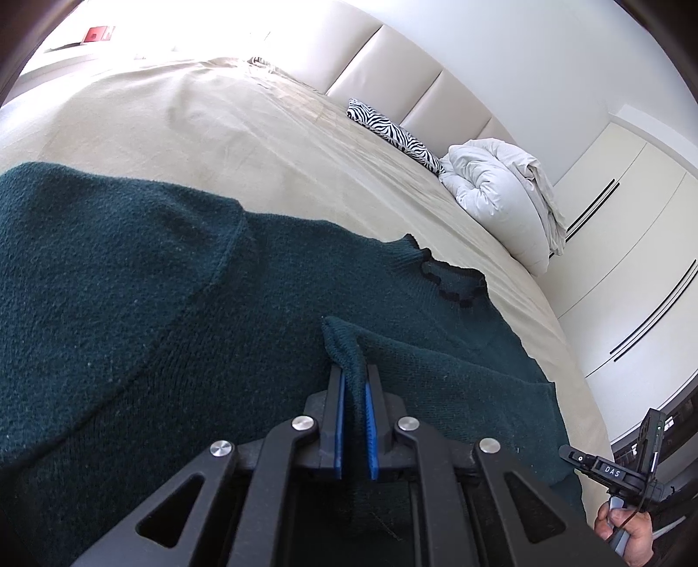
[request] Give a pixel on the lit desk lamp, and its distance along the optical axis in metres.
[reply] not in the image
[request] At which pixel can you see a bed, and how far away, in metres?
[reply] (196, 131), 0.173m
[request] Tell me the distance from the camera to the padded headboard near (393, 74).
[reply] 1.108m
